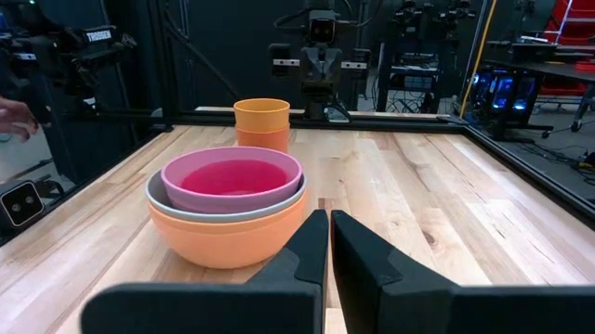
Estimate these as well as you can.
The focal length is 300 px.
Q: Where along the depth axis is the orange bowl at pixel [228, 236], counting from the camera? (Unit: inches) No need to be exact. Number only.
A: 11
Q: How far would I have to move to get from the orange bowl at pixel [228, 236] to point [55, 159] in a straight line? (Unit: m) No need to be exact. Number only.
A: 2.56
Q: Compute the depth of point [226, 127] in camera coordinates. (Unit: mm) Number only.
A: 754
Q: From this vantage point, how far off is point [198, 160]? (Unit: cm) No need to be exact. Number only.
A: 37
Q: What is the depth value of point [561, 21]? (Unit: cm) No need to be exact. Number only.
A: 307
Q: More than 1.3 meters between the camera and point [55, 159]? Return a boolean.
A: True
